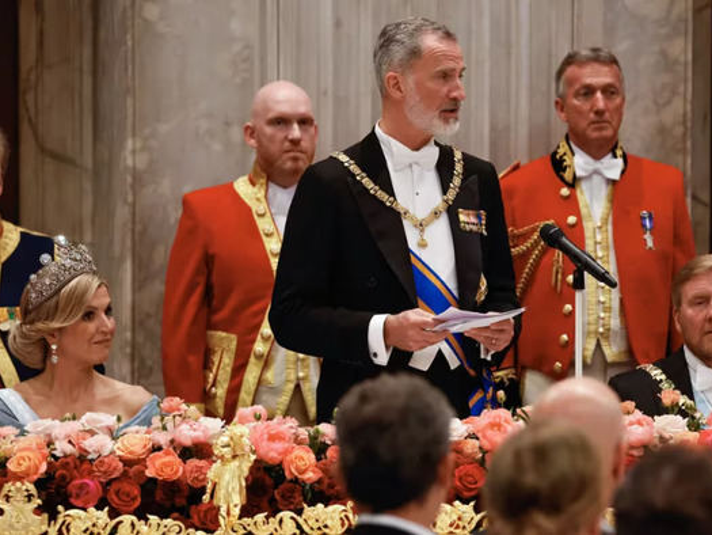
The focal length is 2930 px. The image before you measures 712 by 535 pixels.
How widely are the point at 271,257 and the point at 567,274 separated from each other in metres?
0.98

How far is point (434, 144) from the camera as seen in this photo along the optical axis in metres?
7.21

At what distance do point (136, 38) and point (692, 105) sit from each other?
2.18 metres

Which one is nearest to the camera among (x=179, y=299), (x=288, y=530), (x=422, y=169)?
(x=288, y=530)

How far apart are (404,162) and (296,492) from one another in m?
1.28

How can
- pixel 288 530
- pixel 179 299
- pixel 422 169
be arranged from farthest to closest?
pixel 179 299
pixel 422 169
pixel 288 530

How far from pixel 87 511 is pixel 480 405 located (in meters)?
1.34

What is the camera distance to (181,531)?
6013 millimetres

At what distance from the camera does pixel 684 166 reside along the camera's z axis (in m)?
10.7

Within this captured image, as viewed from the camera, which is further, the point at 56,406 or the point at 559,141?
the point at 559,141

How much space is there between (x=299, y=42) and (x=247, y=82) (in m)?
0.24

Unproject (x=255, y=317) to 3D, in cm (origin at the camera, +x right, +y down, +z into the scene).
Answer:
(-33, 16, 959)

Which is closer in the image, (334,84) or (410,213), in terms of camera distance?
(410,213)

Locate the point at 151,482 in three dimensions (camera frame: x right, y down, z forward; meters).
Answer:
(-0.43, 0.45, 6.17)

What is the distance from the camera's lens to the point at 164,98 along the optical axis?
10580 mm

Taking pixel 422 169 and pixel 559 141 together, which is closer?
pixel 422 169

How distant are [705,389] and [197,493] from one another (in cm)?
233

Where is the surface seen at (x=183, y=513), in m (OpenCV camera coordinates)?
(-0.36, 0.52, 6.17)

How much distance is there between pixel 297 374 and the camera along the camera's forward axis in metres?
9.56

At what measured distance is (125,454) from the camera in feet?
20.2

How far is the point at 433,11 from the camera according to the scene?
34.8 feet

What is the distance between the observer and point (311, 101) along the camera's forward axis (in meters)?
10.6

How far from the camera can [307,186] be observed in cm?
699
